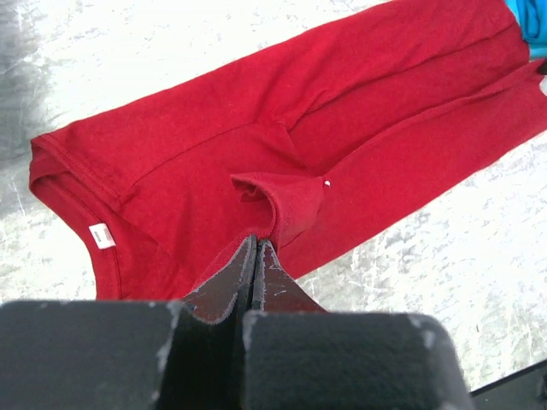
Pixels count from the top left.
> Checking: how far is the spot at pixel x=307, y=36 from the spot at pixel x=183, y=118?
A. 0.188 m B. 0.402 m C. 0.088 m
A. 0.188 m
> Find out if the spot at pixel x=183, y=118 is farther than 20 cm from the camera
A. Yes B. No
A. Yes
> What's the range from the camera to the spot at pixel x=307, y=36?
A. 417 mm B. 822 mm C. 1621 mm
A. 417 mm
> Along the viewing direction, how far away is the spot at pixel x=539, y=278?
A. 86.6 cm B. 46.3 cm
B. 46.3 cm
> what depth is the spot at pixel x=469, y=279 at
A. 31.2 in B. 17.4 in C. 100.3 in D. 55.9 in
B. 17.4 in
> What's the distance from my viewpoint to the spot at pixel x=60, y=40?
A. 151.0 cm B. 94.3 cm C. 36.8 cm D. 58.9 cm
C. 36.8 cm
